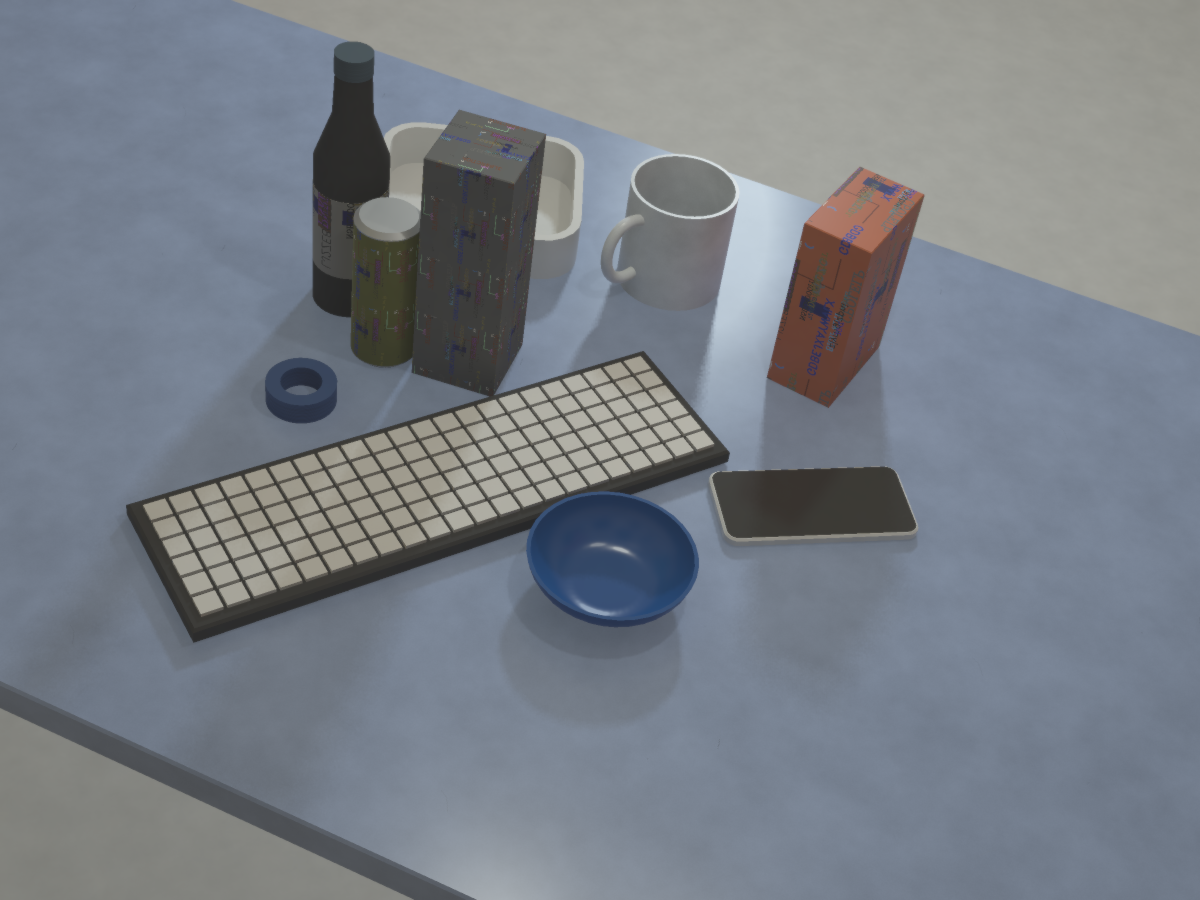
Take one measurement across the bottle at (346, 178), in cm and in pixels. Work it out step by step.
True span ≈ 5.8 cm
Edges: (313, 178), (389, 179)
Span in pixels = √((389 − 313)² + (179 − 178)²) = 76 px
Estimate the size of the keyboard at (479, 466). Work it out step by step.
True span ≈ 43.1 cm
Edges: (158, 574), (684, 399)
Span in pixels = √((684 − 158)² + (574 − 399)²) = 554 px
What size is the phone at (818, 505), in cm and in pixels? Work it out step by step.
True span ≈ 15.2 cm
Edges: (715, 509), (908, 502)
Span in pixels = √((908 − 715)² + (509 − 502)²) = 193 px
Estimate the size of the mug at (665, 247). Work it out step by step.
True span ≈ 13.2 cm
Edges: (653, 306), (684, 155)
Span in pixels = √((684 − 653)² + (306 − 155)²) = 154 px
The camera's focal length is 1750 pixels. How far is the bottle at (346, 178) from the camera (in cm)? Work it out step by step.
Depth = focal length × true span / span in pixels = 1750 × 5.8 / 76 = 133.6 cm
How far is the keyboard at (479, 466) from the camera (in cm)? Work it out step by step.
Depth = focal length × true span / span in pixels = 1750 × 43.1 / 554 = 136.1 cm
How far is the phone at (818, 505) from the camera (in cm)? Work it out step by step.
Depth = focal length × true span / span in pixels = 1750 × 15.2 / 193 = 137.8 cm
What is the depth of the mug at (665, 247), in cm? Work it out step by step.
Depth = focal length × true span / span in pixels = 1750 × 13.2 / 154 = 150.0 cm
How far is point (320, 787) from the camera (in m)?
1.109
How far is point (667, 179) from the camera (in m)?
1.506
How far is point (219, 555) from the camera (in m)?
1.215
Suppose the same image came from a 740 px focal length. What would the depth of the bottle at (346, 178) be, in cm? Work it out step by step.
Depth = focal length × true span / span in pixels = 740 × 5.8 / 76 = 56.5 cm
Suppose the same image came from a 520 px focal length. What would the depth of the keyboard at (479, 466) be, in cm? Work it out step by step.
Depth = focal length × true span / span in pixels = 520 × 43.1 / 554 = 40.5 cm
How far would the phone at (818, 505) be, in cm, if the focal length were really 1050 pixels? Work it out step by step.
Depth = focal length × true span / span in pixels = 1050 × 15.2 / 193 = 82.7 cm
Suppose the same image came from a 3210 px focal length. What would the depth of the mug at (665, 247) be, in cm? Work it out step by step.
Depth = focal length × true span / span in pixels = 3210 × 13.2 / 154 = 275.1 cm
